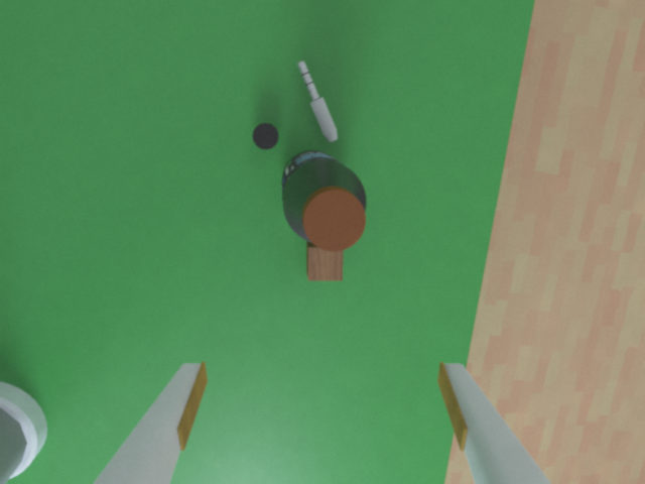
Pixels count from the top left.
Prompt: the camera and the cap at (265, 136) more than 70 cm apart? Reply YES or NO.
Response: NO

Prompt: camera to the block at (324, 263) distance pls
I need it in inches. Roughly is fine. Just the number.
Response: 14

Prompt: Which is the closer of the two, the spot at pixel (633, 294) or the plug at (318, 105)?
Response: plug at (318, 105)

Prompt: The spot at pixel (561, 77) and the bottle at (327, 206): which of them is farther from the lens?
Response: spot at pixel (561, 77)

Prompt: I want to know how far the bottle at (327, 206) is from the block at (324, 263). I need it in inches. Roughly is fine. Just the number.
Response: 6

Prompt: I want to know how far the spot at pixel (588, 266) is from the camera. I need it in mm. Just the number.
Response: 1367

